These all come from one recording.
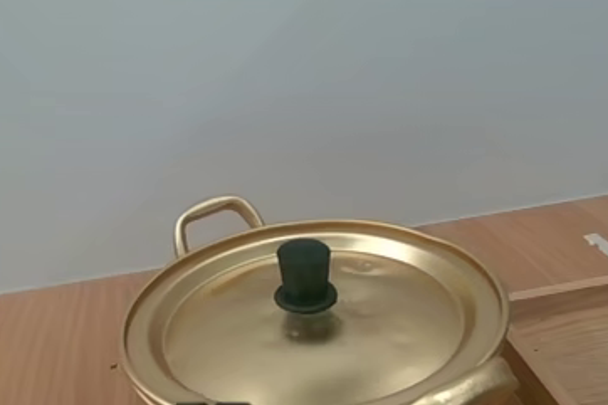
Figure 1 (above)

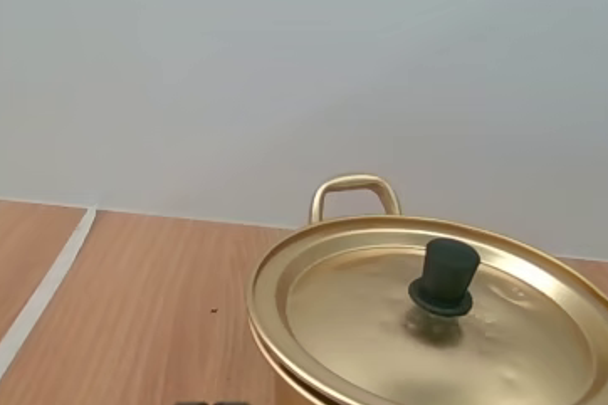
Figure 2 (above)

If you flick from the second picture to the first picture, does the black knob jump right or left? Left.
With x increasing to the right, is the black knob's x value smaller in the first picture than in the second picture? Yes.
